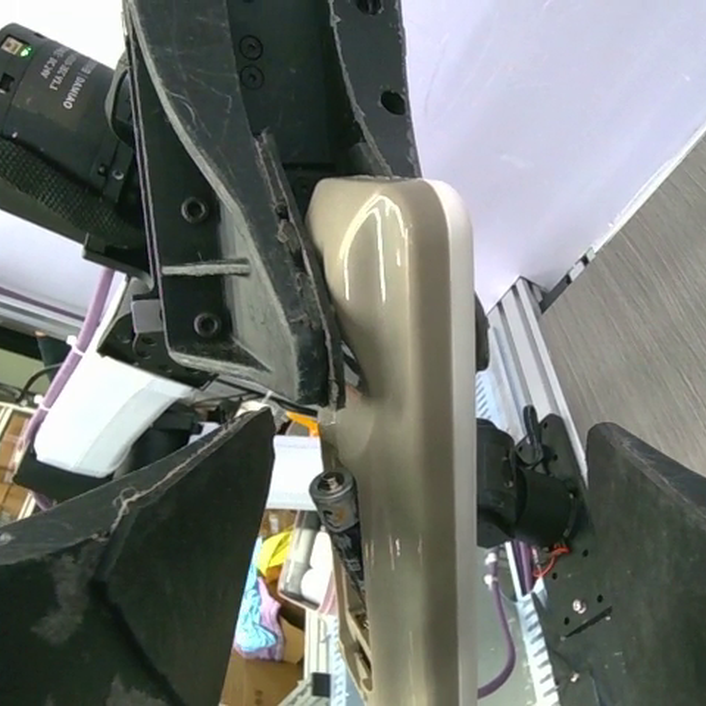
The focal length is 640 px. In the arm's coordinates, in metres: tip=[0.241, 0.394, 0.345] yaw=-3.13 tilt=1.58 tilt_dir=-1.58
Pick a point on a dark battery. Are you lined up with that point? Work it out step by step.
Dark battery: pixel (334, 496)
Going straight down, the gripper lands at: (427, 426)
Gap right in the image ≈ -0.002 m
Gap up in the image ≈ -0.023 m
Image right, in the arm's axes = (cos(yaw), sin(yaw)) = (cos(-3.13), sin(-3.13)) = (-1.000, -0.012)
Image up, in the arm's axes = (-sin(yaw), cos(yaw)) = (0.012, -1.000)
Move = gap right * image right + gap up * image up = -0.002 * (-1.000, -0.012) + (-0.023) * (0.012, -1.000) = (0.002, 0.023) m
Goal = tip + move = (0.241, 0.394) + (0.002, 0.023) = (0.243, 0.417) m
Distance to move = sqrt(0.002^2 + 0.023^2) = 0.023 m
Lined up (within 0.02 m)? 0.023 >= 0.02, so no
